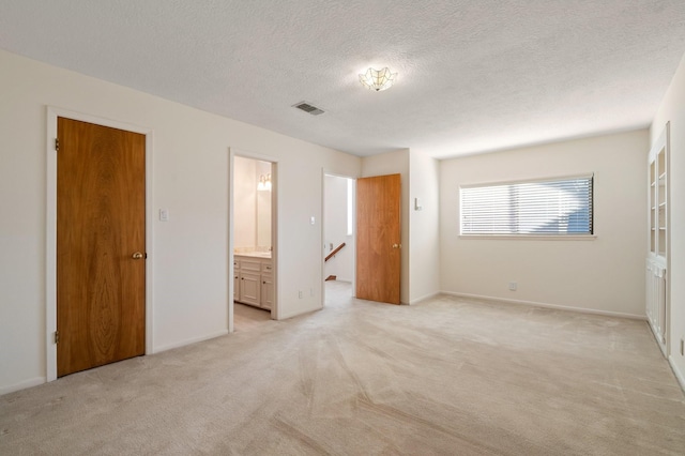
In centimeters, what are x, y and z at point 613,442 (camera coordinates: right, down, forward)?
(152, 121, 183)

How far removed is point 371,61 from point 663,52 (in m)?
2.10

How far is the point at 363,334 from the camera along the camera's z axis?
3.68m

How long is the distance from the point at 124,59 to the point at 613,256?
19.4 feet

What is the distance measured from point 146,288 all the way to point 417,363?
262cm

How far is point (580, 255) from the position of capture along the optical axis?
15.2ft

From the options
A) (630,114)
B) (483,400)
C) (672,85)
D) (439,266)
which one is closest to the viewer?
(483,400)

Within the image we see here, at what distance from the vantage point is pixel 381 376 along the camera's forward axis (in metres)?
2.64

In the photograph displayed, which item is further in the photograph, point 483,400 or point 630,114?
point 630,114

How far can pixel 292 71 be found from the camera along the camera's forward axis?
2635 mm

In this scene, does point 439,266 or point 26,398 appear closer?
point 26,398

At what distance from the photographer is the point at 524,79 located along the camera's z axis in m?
2.76

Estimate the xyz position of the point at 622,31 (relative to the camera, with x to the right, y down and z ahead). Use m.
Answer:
(1.80, -1.26, 2.09)

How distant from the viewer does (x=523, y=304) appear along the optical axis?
5070 millimetres

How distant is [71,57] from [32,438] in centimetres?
257

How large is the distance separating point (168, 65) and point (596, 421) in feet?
12.8

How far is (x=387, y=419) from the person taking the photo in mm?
2045

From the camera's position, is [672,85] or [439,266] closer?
[672,85]

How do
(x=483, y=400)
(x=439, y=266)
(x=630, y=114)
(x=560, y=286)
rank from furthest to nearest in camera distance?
(x=439, y=266)
(x=560, y=286)
(x=630, y=114)
(x=483, y=400)

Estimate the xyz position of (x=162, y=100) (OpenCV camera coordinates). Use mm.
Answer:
(-1773, -1257, 3199)

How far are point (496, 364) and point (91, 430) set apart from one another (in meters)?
3.00

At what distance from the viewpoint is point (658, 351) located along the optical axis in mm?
3146

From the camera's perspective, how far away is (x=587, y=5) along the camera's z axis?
1.86m
